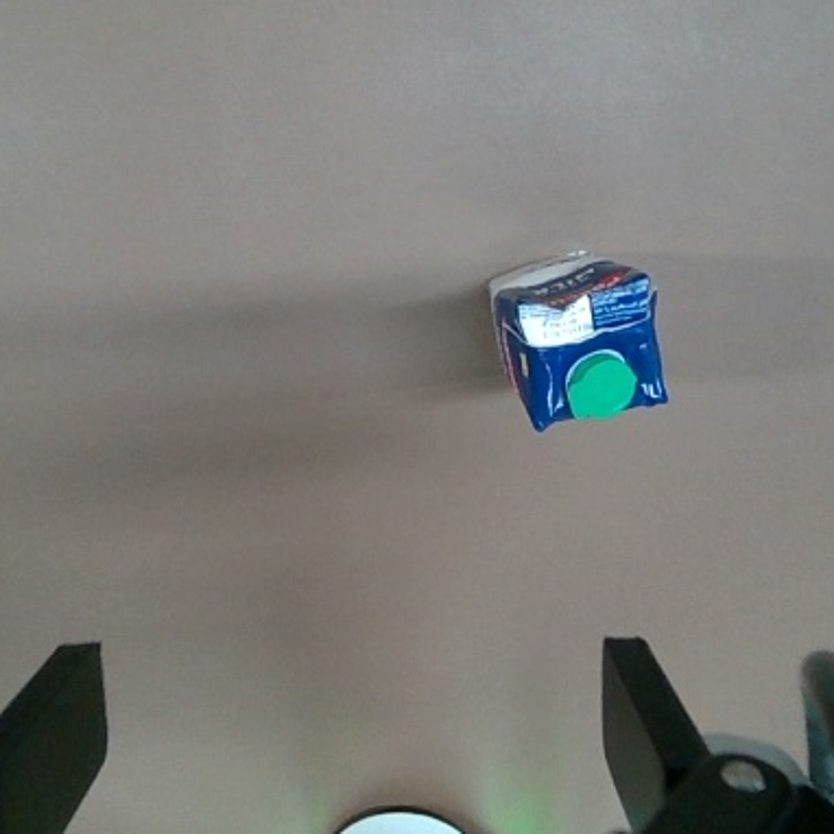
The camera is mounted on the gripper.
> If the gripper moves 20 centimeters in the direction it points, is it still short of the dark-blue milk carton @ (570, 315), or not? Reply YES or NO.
YES
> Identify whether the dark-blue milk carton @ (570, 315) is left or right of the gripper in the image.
right
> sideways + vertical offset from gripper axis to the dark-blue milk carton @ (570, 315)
9.0 centimeters to the right, 4.6 centimeters up
